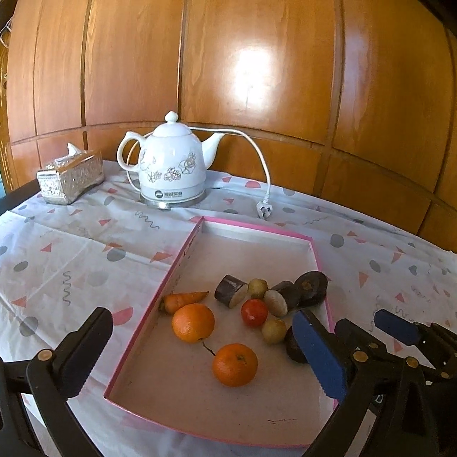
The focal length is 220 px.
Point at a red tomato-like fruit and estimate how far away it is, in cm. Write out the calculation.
Position in the image: (253, 310)
Edge pixels: (254, 298), (254, 327)
Size in the image = 327 − 298 = 29 px
True size ≈ 3.0 cm
Depth = focal length × true size ÷ size in the image = 220 × 3.0 ÷ 29 = 22.8 cm
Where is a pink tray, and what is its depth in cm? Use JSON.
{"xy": [163, 381], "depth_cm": 16.3}
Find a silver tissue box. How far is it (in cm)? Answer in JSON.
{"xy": [68, 176], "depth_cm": 43.0}
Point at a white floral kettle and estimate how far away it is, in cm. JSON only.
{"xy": [173, 162], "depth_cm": 38.6}
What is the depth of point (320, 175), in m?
0.459
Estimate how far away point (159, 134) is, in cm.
38.4
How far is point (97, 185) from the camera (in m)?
0.540
